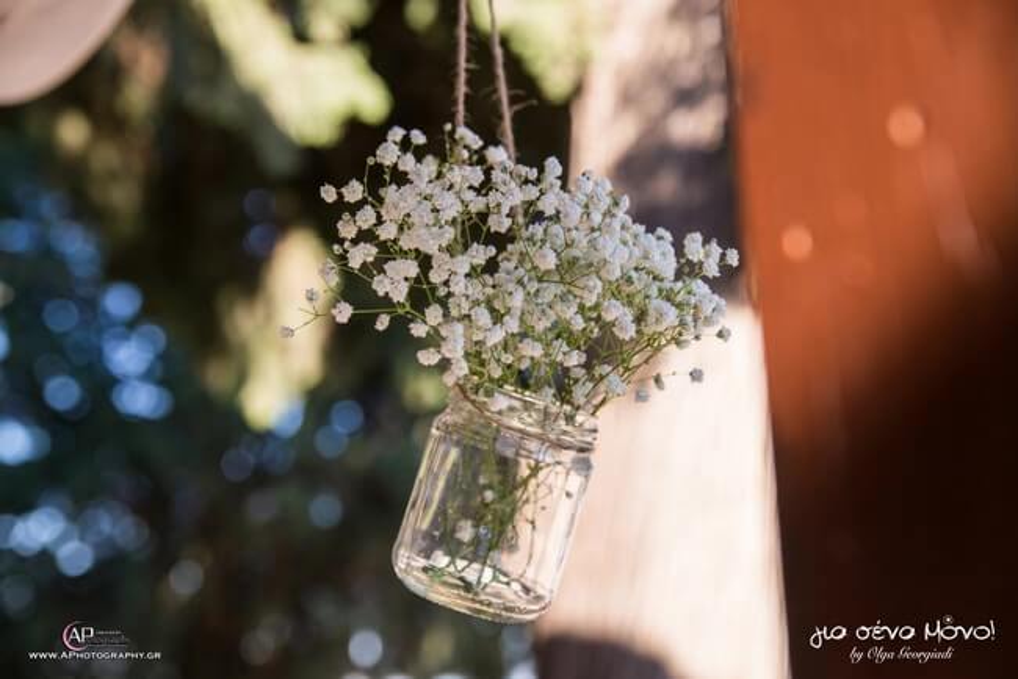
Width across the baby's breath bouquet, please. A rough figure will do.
17 centimetres
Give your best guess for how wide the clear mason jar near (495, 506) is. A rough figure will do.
7 centimetres
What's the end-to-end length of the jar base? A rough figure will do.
6 centimetres
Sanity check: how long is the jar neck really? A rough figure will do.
6 centimetres
